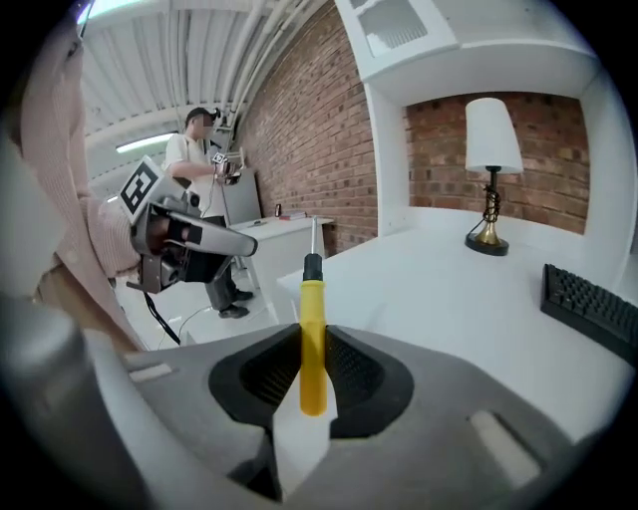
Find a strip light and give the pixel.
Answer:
[150, 141]

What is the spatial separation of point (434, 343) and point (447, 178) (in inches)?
25.59

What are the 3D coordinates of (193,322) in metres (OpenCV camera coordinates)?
(-1.186, 0.671, 1.152)

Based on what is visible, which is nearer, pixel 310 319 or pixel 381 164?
pixel 310 319

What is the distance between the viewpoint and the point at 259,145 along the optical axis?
68.90 inches

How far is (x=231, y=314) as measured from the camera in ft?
4.098

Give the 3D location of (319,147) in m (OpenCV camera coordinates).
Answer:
(0.025, -0.754, 0.947)

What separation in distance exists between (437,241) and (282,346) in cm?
48.6

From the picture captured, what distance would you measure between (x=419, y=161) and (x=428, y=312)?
663mm

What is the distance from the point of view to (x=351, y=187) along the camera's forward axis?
0.864 meters

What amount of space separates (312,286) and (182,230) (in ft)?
0.517

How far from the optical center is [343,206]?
3.167 feet

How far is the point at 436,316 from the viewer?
5.91 inches

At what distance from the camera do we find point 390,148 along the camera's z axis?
1.351 feet

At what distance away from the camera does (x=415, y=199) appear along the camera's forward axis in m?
0.592

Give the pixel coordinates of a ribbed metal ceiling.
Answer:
(178, 59)

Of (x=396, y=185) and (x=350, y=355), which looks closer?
(x=350, y=355)

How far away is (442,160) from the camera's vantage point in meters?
0.440

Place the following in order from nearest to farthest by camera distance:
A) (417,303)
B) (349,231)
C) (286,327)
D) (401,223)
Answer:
(286,327)
(417,303)
(401,223)
(349,231)
